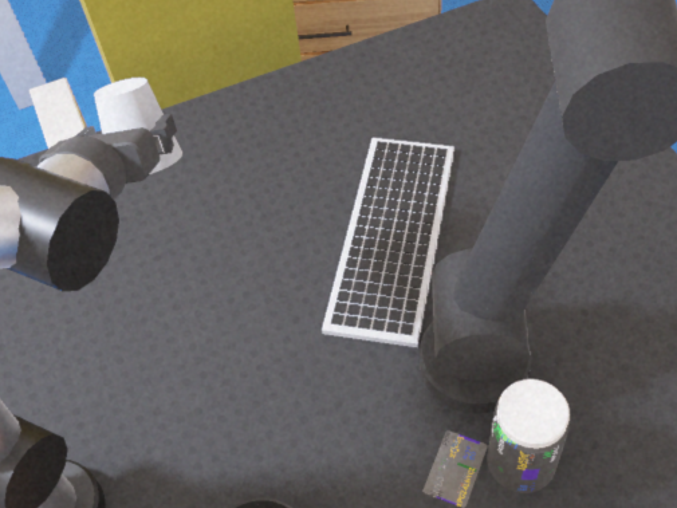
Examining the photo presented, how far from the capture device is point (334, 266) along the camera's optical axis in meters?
1.234

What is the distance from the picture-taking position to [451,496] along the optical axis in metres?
1.021

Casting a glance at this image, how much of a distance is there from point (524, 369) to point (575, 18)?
513 millimetres

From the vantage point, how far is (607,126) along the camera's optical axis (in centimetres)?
68.2

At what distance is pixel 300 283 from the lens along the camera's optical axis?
4.005 feet

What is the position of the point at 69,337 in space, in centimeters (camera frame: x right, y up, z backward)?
(-36.9, -11.4, -119.7)

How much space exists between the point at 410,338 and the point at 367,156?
335mm

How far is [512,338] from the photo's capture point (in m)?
0.952

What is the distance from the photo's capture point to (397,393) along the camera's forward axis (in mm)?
1107

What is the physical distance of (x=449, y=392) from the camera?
3.491ft

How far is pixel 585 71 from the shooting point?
65.3 cm

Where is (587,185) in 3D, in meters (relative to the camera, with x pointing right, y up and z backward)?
(0.225, 0.062, -0.769)

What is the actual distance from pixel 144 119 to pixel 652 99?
1.676 feet

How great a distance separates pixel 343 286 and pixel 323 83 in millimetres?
428

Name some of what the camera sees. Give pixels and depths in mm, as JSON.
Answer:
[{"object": "jar", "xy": [527, 436], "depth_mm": 909}, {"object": "keyboard", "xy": [390, 244], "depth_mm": 1228}, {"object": "card", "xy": [455, 469], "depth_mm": 1040}]
